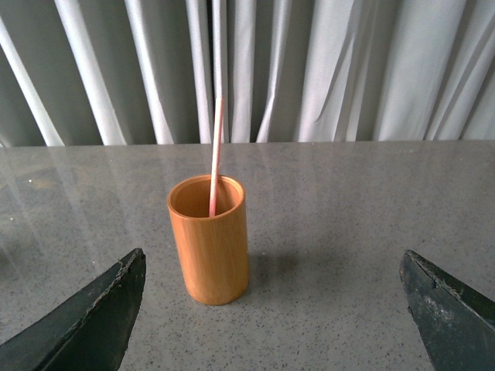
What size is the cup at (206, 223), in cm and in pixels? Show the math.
Physical size ≈ 15.0 cm
Endpoints: (204, 175), (211, 304)
Size in the image = √((211 - 204)² + (304 - 175)²) = 129 px
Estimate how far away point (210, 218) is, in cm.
28.7
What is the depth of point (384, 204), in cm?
51.3
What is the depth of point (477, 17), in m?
0.551
